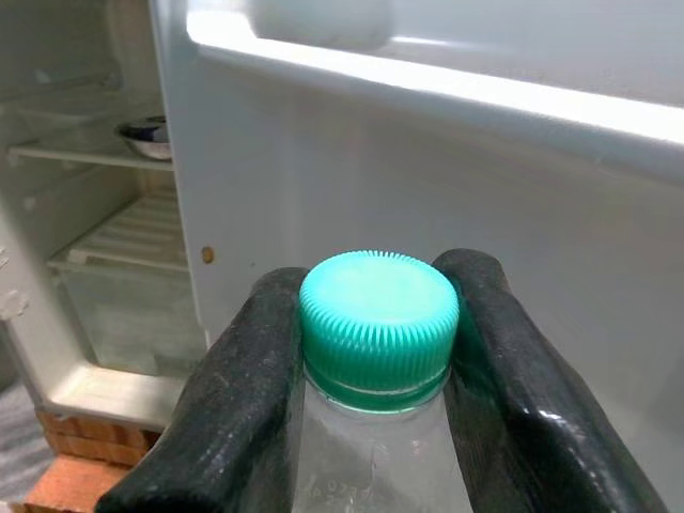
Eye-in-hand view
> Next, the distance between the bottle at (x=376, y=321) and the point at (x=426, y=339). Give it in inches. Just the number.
0.3
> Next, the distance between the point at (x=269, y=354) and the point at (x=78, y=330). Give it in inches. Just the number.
32.8
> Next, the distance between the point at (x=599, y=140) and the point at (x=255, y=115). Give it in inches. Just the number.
9.2
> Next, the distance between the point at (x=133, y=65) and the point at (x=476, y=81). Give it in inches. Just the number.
32.1
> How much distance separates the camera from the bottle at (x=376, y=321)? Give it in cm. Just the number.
7.0
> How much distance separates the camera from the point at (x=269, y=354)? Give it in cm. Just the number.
6.3
